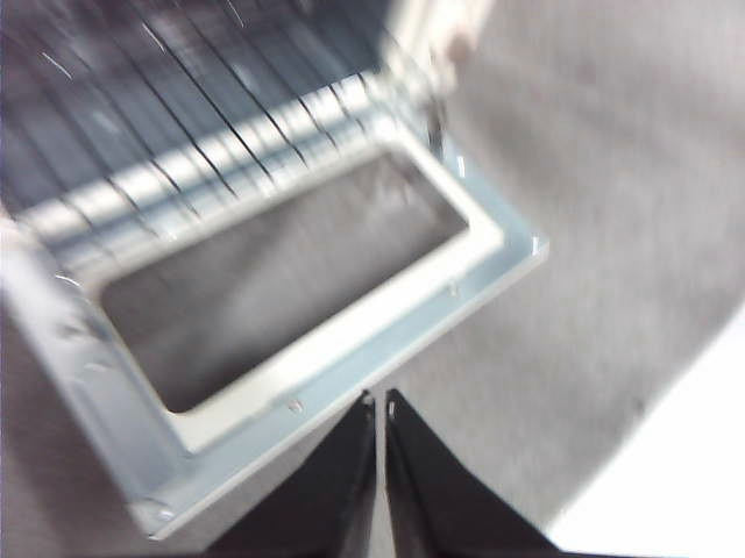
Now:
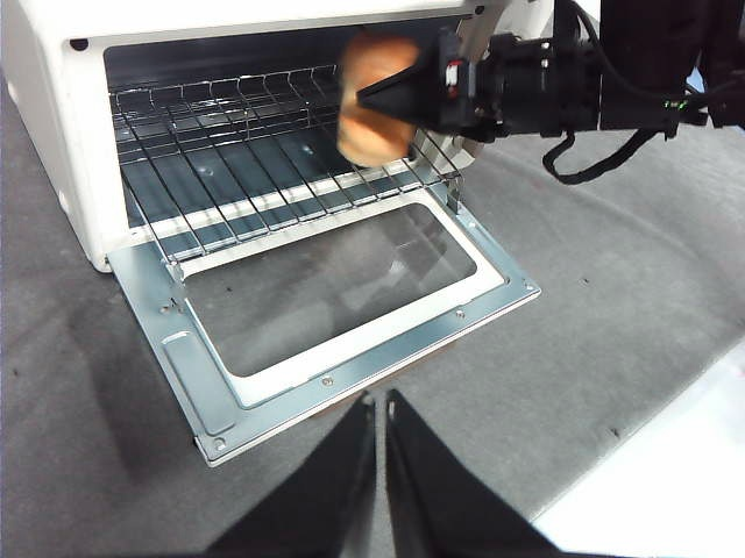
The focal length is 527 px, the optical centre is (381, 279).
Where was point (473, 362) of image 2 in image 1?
[472, 339]
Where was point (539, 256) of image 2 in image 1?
[543, 193]
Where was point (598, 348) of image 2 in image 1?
[616, 301]
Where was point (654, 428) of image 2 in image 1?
[682, 392]
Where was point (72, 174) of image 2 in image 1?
out of view
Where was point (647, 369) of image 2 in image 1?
[672, 320]
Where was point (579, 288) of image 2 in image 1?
[591, 229]
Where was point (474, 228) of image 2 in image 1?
[463, 167]
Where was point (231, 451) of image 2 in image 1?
[177, 518]
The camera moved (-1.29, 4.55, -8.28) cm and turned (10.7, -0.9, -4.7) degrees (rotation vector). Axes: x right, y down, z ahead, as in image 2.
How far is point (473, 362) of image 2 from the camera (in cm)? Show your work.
In image 1: (472, 339)
Lens distortion: small
Without the rotation = (472, 339) rotated by (-10.7, 0.9, 4.7) degrees = (475, 450)
Shift in y = 450 - 362 = 88 px
Pixels from centre = 450 - 279 = 171 px
Depth = (focal length · move down - pixels from centre · move ahead) / shift = (527 · 4.55 - 171 · (-8.28)) / 88 = (2397.85 - (-1415.88)) / 88 = 3813.73 / 88 = 43.3 cm
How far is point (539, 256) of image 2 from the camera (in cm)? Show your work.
In image 1: (543, 193)
Lens distortion: small
Without the rotation = (543, 193) rotated by (-10.7, 0.9, 4.7) degrees = (553, 306)
Shift in y = 306 - 256 = 50 px
Pixels from centre = 306 - 279 = 27 px
Depth = (focal length · move down - pixels from centre · move ahead) / shift = (527 · 4.55 - 27 · (-8.28)) / 50 = (2397.85 - (-223.56)) / 50 = 2621.41 / 50 = 52.4 cm
